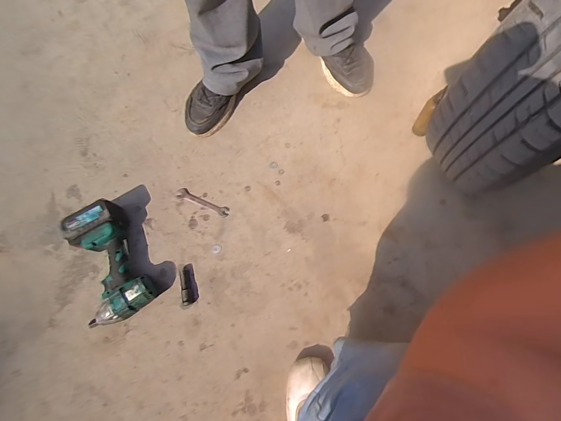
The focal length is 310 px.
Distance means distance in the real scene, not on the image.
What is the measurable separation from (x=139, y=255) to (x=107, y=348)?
0.19m

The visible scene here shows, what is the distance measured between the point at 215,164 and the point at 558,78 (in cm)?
61.2

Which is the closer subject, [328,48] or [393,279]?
[393,279]

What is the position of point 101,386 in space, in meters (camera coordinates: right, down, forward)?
(-0.353, 0.347, 0.605)

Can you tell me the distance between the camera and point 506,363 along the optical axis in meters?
0.17

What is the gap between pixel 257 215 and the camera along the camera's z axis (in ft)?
2.30

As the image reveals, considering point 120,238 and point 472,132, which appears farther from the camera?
point 120,238

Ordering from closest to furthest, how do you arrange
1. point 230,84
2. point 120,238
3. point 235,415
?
point 235,415, point 120,238, point 230,84

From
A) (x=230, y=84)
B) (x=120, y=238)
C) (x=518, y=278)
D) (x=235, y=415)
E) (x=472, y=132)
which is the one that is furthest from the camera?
(x=230, y=84)

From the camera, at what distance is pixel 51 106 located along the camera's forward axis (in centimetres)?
75.0

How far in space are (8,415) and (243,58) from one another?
853 mm

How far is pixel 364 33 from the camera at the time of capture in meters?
0.85

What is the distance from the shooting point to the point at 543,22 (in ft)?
1.06

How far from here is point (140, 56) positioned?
81.9cm

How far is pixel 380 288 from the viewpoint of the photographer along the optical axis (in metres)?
0.65

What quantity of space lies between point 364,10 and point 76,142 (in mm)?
838

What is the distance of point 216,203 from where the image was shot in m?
0.70

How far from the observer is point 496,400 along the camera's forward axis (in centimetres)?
15.9

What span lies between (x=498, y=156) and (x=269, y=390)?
558 millimetres

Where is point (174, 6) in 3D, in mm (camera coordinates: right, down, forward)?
(-306, -589, 885)

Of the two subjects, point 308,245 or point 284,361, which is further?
point 308,245

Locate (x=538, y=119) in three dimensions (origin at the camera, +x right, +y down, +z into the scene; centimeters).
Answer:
(30.0, -10.6, 35.6)

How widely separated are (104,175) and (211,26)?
1.324ft
